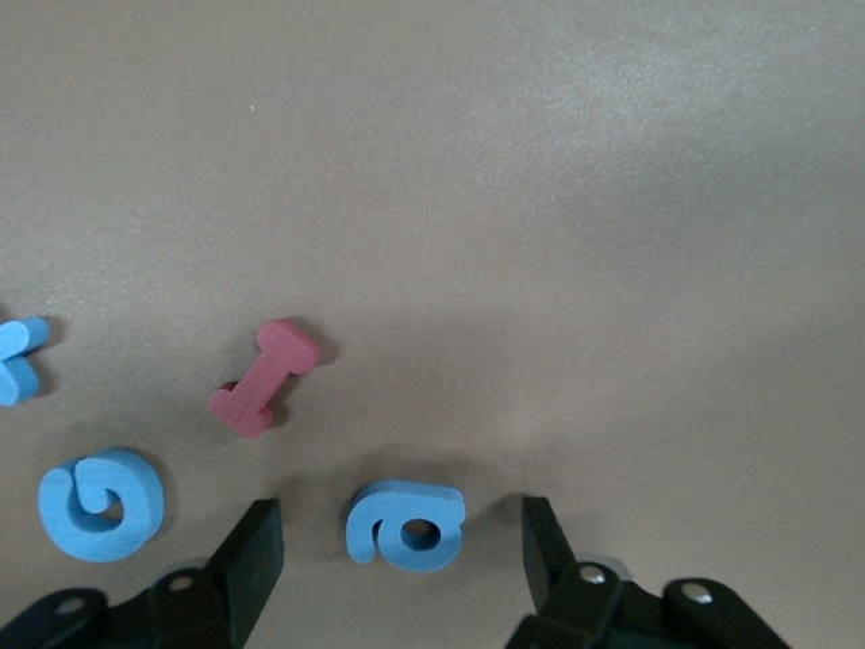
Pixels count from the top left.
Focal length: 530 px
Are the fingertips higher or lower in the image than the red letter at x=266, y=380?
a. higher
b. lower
b.
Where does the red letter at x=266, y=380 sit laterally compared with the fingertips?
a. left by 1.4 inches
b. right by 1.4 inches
a.
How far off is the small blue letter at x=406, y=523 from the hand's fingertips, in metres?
0.009 metres
